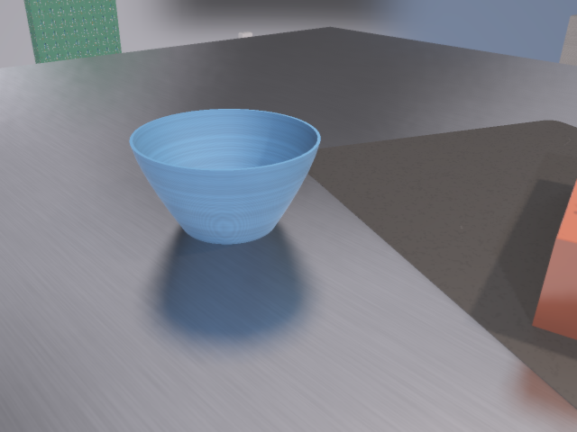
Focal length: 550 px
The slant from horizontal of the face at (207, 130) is 70 deg.
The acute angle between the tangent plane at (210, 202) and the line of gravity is 23 deg.
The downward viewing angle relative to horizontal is 27 deg.
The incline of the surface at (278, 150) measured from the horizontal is 66 deg.
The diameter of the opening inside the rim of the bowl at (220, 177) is 5 in.
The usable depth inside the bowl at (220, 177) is 2 in.
